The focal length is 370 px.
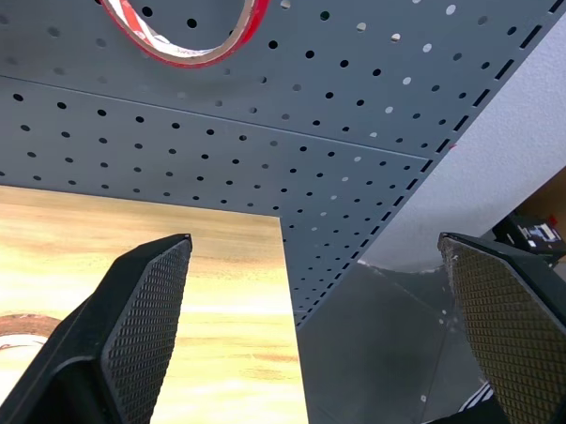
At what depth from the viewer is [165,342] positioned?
8.3 centimetres

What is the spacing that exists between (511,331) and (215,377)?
200 mm

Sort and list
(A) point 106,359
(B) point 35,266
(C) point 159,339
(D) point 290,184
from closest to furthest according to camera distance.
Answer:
(A) point 106,359
(C) point 159,339
(B) point 35,266
(D) point 290,184

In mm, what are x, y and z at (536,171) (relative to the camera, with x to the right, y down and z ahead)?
(534, -86, 775)

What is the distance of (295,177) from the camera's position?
0.33 m

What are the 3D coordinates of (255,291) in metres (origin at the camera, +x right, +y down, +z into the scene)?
(-0.022, 0.063, 0.293)

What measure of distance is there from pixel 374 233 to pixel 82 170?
0.989ft

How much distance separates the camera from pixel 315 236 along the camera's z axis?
413mm

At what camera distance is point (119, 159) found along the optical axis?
0.28 metres

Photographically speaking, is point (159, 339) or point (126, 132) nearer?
point (159, 339)

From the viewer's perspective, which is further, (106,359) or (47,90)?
(47,90)

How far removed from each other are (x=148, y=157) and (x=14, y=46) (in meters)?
0.11

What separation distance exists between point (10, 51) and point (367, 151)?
0.25 meters

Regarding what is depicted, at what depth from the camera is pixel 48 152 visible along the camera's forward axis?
273 millimetres

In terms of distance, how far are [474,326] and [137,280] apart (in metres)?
0.08

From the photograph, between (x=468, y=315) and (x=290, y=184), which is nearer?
(x=468, y=315)

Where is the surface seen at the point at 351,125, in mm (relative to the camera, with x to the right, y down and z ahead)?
(52, -66, 281)

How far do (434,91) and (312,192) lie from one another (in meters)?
0.13

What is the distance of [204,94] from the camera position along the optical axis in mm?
245

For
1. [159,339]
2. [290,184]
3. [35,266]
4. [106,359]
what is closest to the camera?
[106,359]

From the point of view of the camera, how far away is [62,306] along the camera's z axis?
239mm

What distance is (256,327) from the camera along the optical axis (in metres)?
0.27

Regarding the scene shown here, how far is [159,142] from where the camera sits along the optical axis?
0.28 metres
